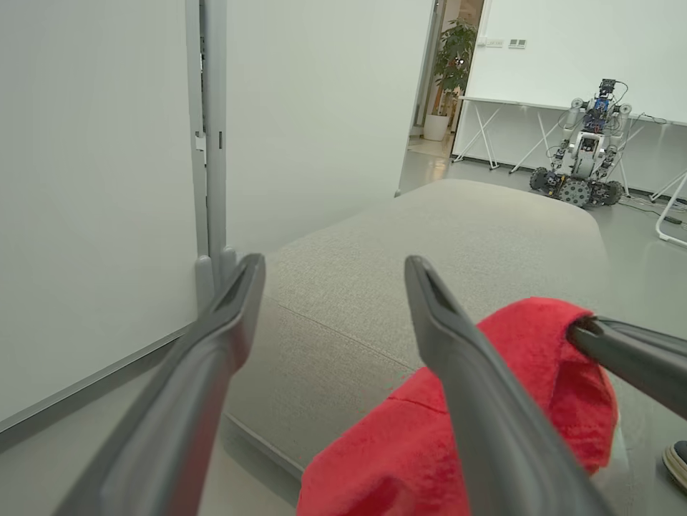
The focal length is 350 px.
From where the picture was taken, the spot at pixel column 587, row 129 is about 2603 millimetres away.
From where the picture was taken, the spot at pixel column 87, row 152 is about 496 millimetres away.
From where the picture was taken, the spot at pixel column 142, row 186 is about 591 millimetres away.
From where the picture was taken, the spot at pixel column 138, row 82 is about 526 millimetres away.
From where the picture was taken, the spot at pixel column 256, row 86 is about 726 millimetres away.
From where the picture was taken, the spot at pixel column 669, row 218 is about 2521 millimetres away.
The spot at pixel column 126, row 40 lies at roughly 487 millimetres from the camera.
The 3D distance between the spot at pixel column 87, row 152 and the spot at pixel column 126, row 40 comes to 179 millimetres.
